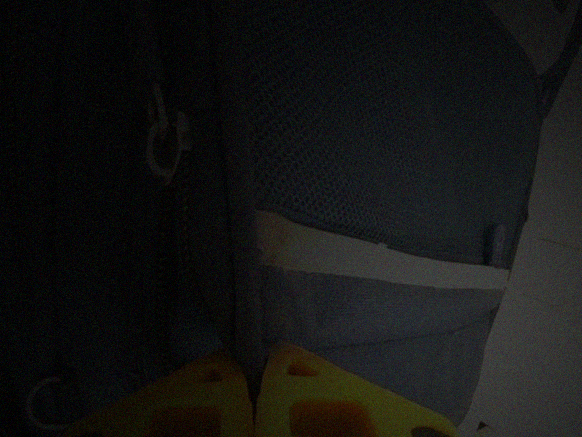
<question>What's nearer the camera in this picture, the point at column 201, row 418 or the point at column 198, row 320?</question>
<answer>the point at column 201, row 418</answer>
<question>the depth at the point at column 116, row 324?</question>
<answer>around 10.3 cm</answer>
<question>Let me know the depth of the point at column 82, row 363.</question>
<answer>around 10.7 cm</answer>
